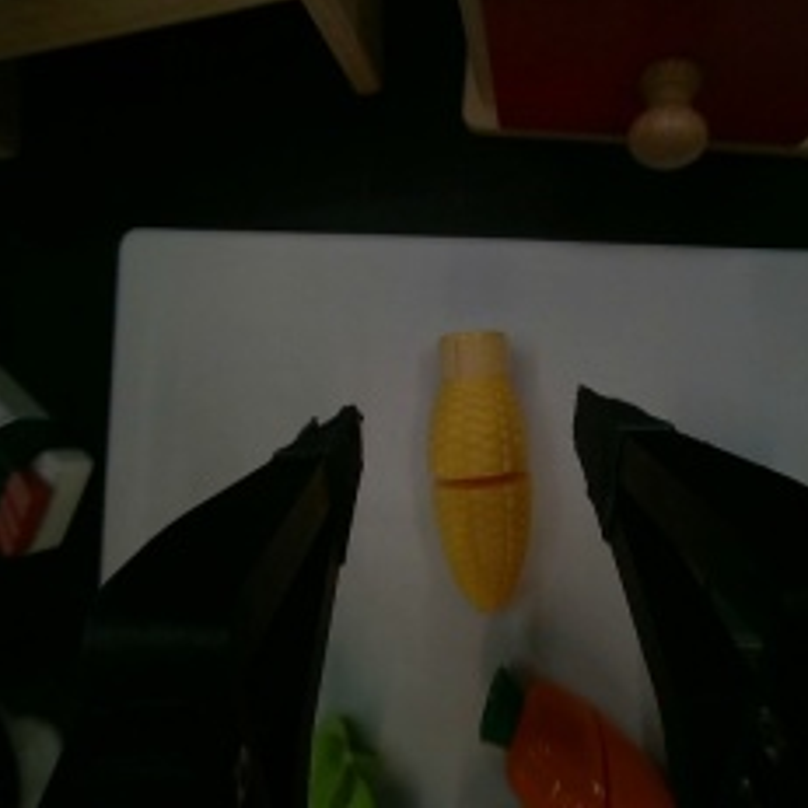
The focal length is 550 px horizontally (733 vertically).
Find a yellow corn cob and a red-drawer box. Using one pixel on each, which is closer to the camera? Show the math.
Yellow corn cob: at (480, 456), depth ≈ 19.6 cm
Red-drawer box: at (575, 36), depth ≈ 17.0 cm
Compare the depths: 17.0 < 19.6
Closer: red-drawer box
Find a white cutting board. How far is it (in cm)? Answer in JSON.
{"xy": [243, 334], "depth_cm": 25.6}
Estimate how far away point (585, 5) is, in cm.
15.6
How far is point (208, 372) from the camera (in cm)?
25.8
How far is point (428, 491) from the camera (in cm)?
23.7
